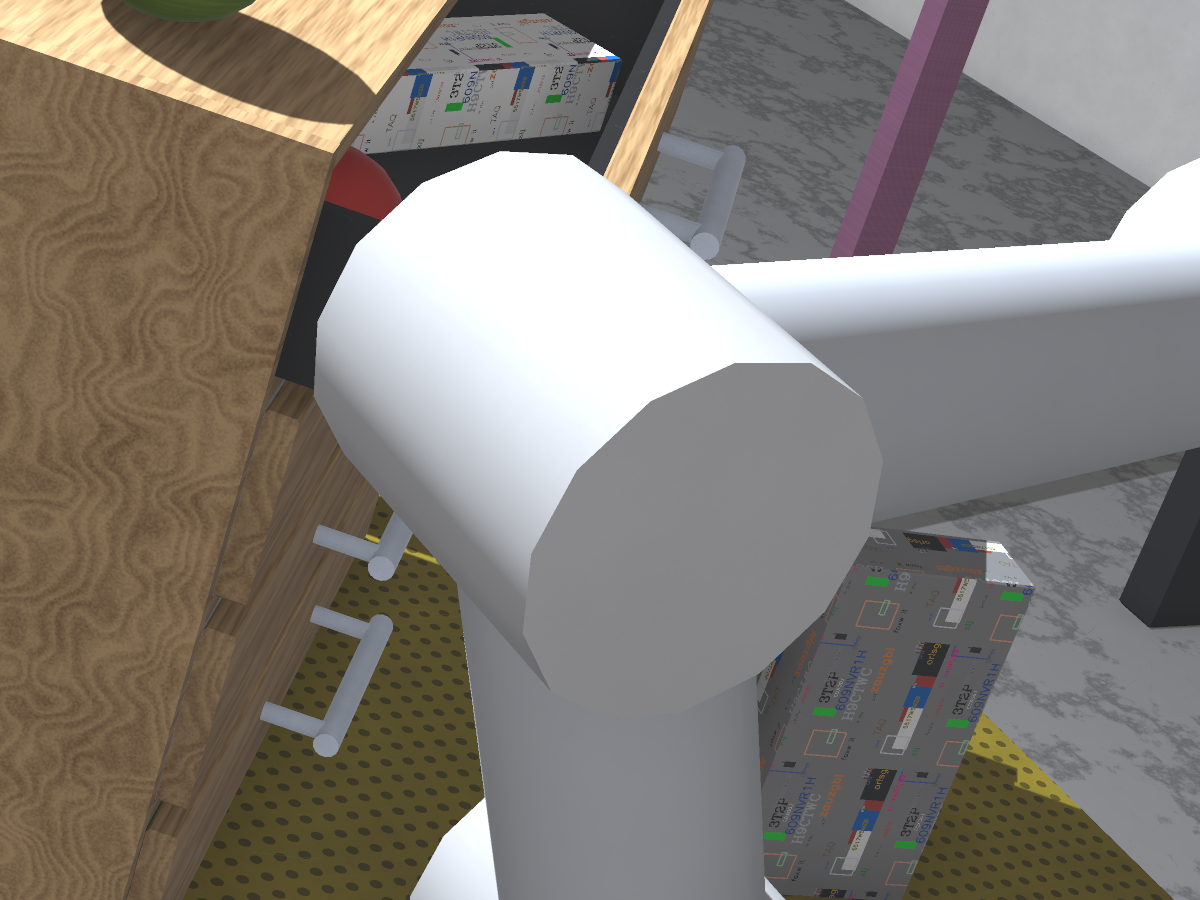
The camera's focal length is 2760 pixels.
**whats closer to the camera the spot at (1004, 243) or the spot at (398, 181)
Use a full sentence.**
Out of the spot at (1004, 243) and the spot at (398, 181), closest to the camera is the spot at (398, 181).

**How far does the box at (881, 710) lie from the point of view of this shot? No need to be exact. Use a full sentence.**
The photo places the box at (881, 710) at a depth of 120 cm.

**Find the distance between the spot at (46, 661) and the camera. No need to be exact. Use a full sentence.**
Along the camera's viewing axis, the spot at (46, 661) is 95 cm out.

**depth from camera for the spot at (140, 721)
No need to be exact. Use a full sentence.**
From the lens, the spot at (140, 721) is about 96 cm away.

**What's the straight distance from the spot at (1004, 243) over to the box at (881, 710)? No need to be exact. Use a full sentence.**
Measured in 3D, the distance from the spot at (1004, 243) to the box at (881, 710) is 309 cm.

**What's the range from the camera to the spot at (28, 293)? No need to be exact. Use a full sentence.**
The spot at (28, 293) appears at a camera distance of 90 cm.

